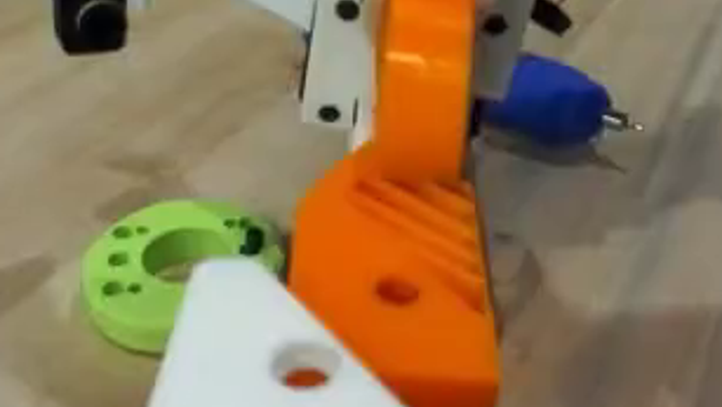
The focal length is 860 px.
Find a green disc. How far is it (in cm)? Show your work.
Location: (179, 234)
Edge pixels: (93, 316), (250, 214)
Span in the image = sqrt((250 - 93)^2 + (316 - 214)^2) = 187 px
True span ≈ 8.5 cm
Depth = focal length * true span / span in the image = 860 * 8.5 / 187 = 39.1 cm
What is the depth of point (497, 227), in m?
0.45
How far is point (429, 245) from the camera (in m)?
0.17
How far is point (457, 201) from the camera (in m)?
0.18
